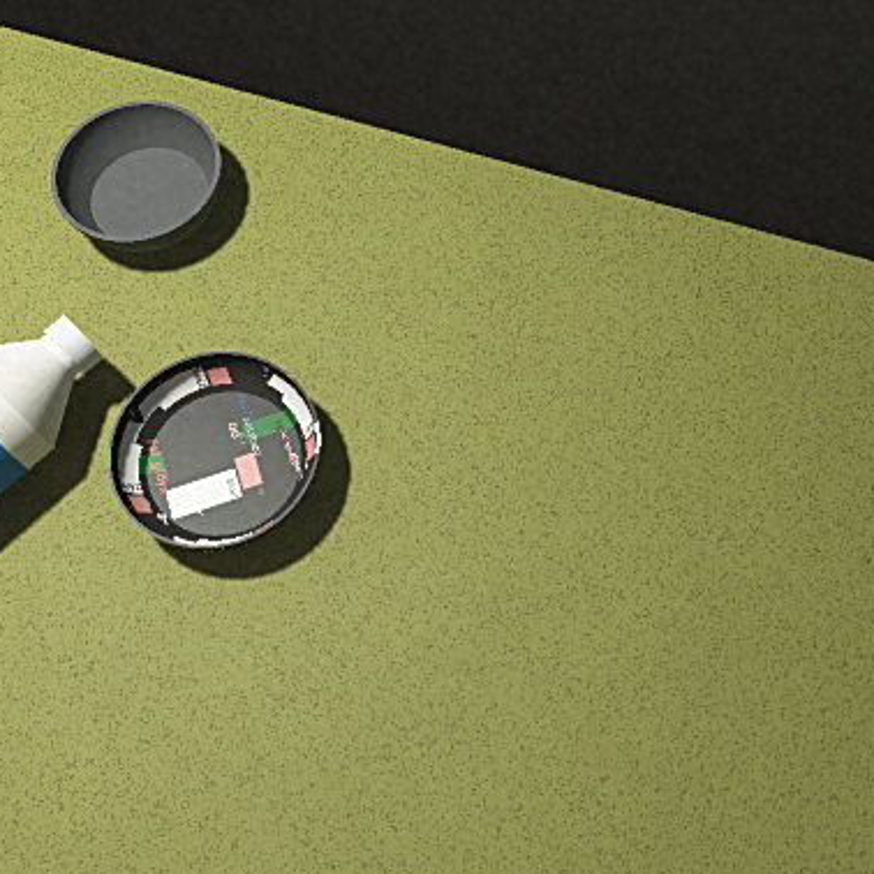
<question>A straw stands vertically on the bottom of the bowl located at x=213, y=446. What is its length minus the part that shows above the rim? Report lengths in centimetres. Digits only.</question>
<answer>2</answer>
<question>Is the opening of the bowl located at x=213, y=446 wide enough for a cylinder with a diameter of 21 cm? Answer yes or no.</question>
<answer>No</answer>
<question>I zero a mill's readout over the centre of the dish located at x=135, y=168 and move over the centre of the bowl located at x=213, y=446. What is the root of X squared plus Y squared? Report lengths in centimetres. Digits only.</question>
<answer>18</answer>
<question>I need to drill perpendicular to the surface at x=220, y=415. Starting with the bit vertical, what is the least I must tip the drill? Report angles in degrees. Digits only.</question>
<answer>0</answer>
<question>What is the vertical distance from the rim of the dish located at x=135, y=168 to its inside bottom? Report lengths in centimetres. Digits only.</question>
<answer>3</answer>
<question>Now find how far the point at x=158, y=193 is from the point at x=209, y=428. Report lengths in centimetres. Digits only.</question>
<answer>16</answer>
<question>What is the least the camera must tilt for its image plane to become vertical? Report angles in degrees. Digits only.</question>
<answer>67</answer>
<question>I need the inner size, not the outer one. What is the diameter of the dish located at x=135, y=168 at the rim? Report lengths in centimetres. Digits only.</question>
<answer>9</answer>
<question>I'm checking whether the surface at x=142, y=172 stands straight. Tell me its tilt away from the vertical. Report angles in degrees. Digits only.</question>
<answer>90</answer>
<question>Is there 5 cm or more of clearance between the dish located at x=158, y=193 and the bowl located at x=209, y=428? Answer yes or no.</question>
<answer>Yes</answer>
